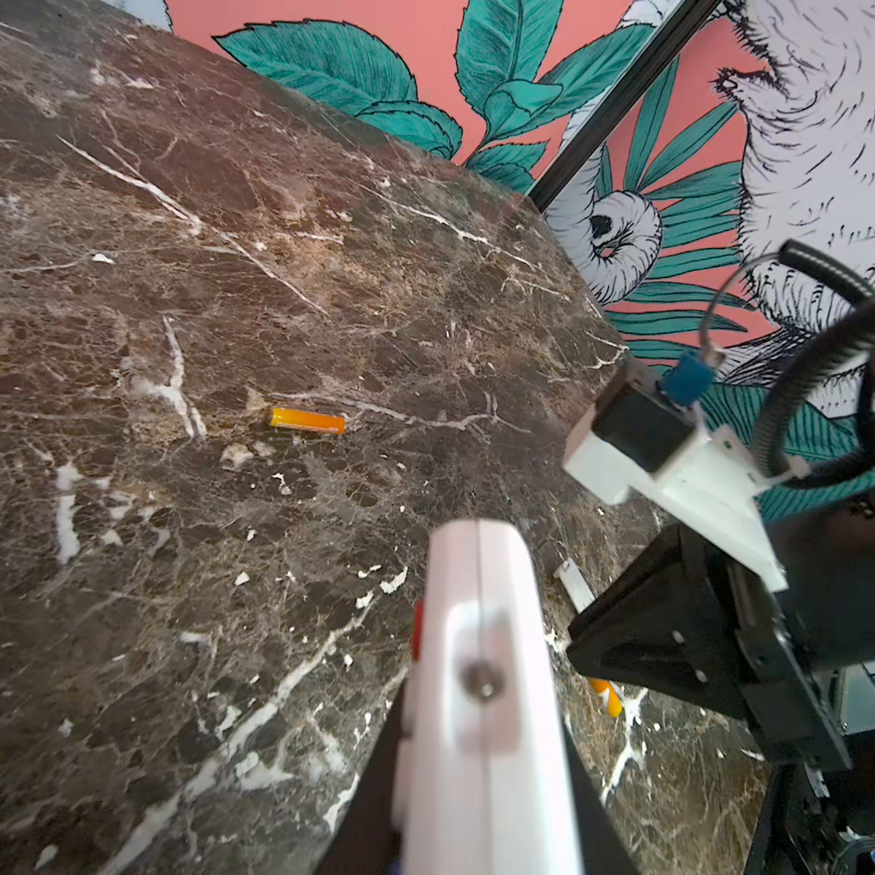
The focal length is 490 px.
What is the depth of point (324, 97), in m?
0.559
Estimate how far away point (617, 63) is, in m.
0.735
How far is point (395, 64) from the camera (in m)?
0.574
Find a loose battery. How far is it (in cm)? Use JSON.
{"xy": [307, 420], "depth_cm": 27.7}
